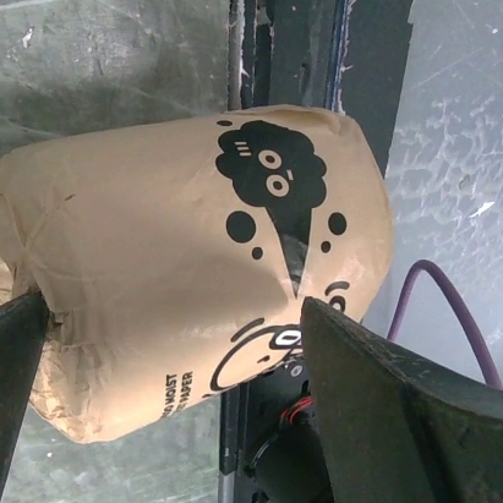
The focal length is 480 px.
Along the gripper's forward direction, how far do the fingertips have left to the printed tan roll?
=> 0.7 cm
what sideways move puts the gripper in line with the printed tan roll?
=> left by 0.7 cm
